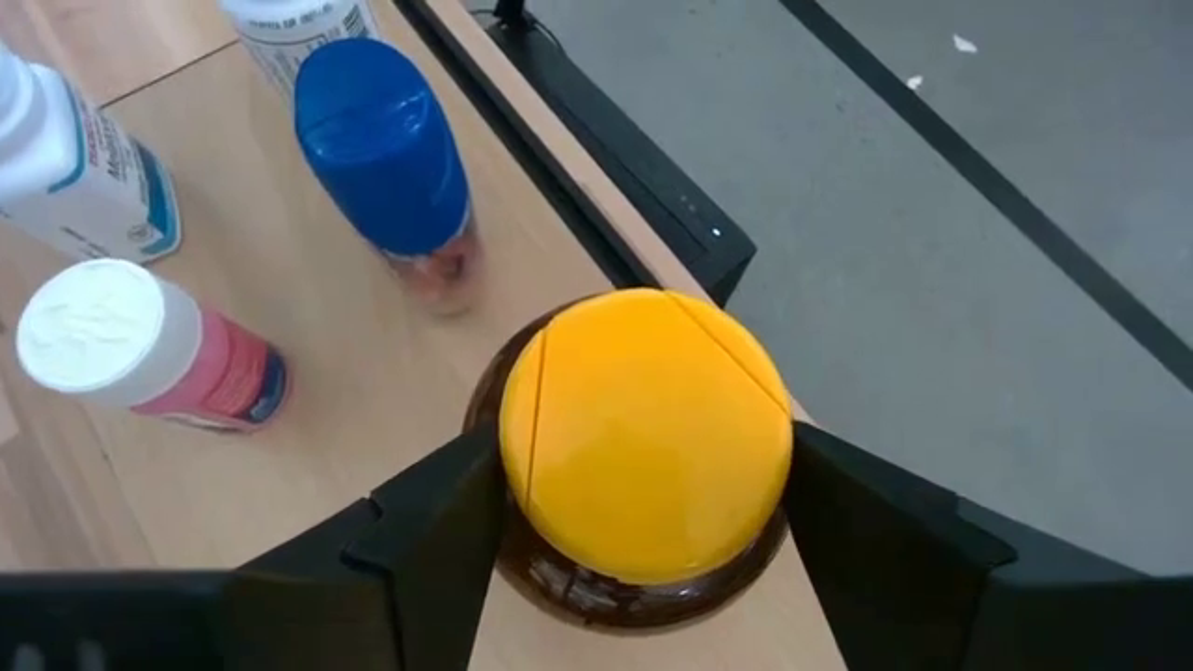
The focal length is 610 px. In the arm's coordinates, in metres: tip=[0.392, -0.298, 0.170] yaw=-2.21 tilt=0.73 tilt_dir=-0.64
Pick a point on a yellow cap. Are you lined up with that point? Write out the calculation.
Yellow cap: pixel (645, 433)
Going straight down, the gripper lands at: (651, 440)
Offset right in the picture ≈ -0.003 m
Offset up in the picture ≈ -0.002 m
Picture right, in the arm's axes = (cos(yaw), sin(yaw)) = (cos(-2.21), sin(-2.21)) = (-0.597, -0.803)
Picture up, in the arm's axes = (-sin(yaw), cos(yaw)) = (0.803, -0.597)
Move = offset right * picture right + offset up * picture up = -0.003 * (-0.597, -0.803) + (-0.002) * (0.803, -0.597) = (0.000, 0.004) m
New position = tip + move = (0.392, -0.298) + (0.000, 0.004) = (0.392, -0.294) m
Distance to move = sqrt(0.000^2 + 0.004^2) = 0.004 m
Lined up (within 0.02 m)? 0.004 < 0.02, so yes
